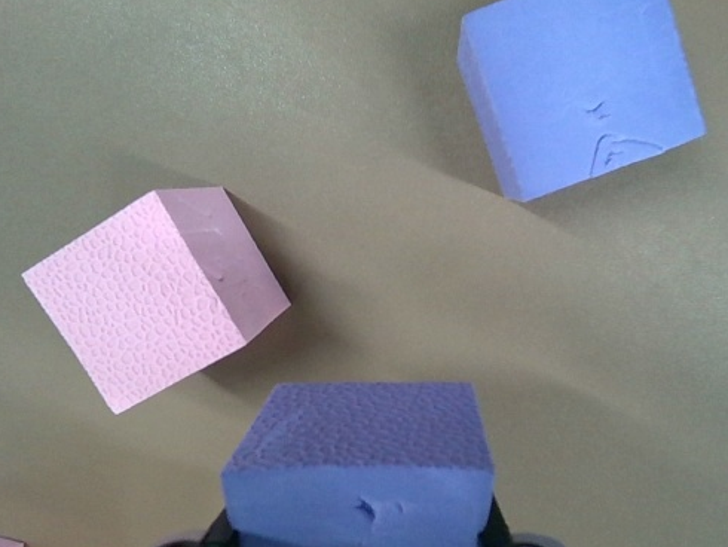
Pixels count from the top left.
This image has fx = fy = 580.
Looking at the picture, what's the actual width of the pink block near x=146, y=299?
approx. 8.2 centimeters

which is nearer, the pink block near x=146, y=299 or the purple block near x=358, y=485
the purple block

